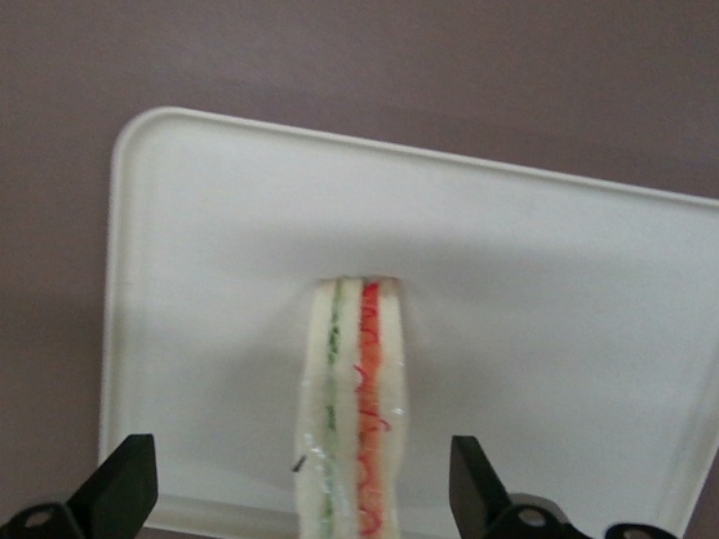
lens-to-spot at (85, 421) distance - 31.5 centimeters
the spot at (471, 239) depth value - 29.0 centimeters
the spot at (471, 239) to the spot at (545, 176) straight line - 5.3 centimeters
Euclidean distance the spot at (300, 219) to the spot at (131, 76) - 12.0 centimeters
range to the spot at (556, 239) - 29.0 centimeters
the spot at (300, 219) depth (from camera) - 28.8 centimeters
